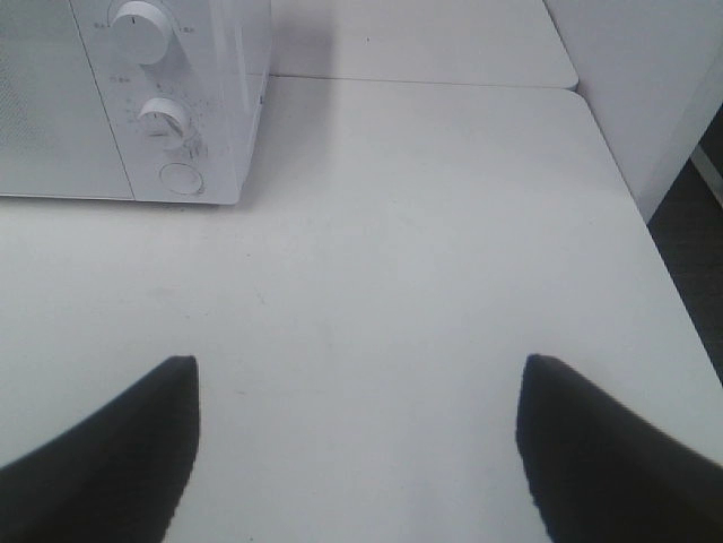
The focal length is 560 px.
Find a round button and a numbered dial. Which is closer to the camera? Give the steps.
Round button: pixel (179, 178), depth ≈ 49.2 cm
Numbered dial: pixel (164, 118), depth ≈ 42.6 cm
Comparison: 42.6 < 49.2
Closer to the camera: numbered dial
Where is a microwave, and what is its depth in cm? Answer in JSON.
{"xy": [131, 101], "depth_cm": 43.5}
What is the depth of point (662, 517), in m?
0.071
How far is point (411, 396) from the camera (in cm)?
41.7
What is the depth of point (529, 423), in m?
0.116
